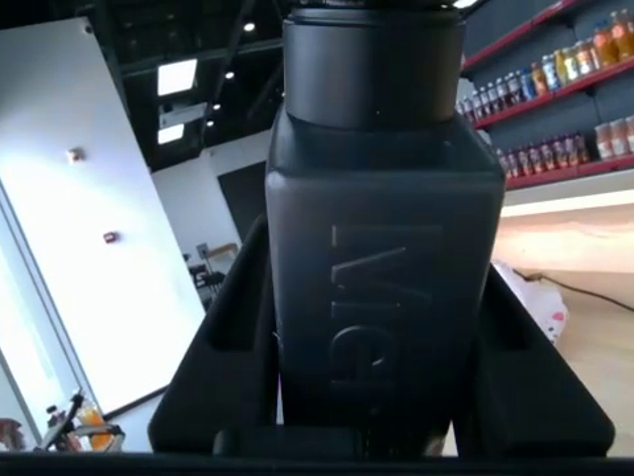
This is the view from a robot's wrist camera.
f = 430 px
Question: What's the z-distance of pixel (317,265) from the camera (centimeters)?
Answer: 6.7

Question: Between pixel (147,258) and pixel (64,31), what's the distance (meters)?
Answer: 1.893

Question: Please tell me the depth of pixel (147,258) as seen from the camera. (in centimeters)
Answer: 351.4

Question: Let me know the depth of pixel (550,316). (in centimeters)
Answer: 61.0

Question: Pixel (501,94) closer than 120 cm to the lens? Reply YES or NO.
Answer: NO

